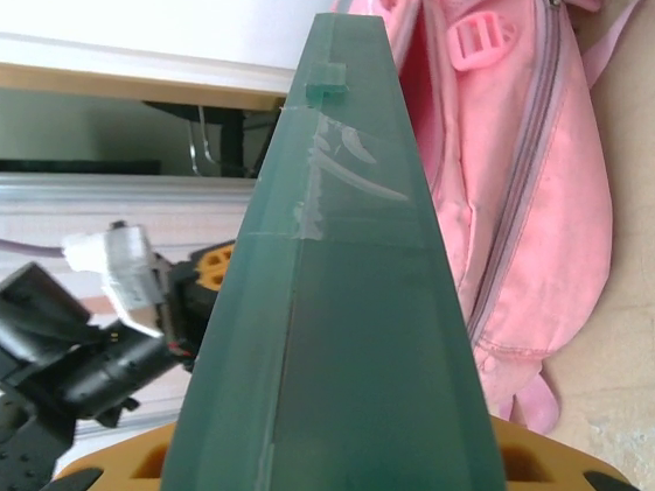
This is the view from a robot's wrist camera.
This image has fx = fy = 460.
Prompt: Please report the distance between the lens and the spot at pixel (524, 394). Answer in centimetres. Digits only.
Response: 34.9

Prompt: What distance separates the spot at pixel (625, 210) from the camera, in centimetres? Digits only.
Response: 27.0

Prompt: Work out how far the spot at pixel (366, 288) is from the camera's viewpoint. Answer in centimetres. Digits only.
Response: 6.8

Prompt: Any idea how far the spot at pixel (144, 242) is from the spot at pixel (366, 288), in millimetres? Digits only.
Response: 243

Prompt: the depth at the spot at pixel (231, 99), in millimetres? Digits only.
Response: 794

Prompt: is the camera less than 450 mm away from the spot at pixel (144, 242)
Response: Yep.

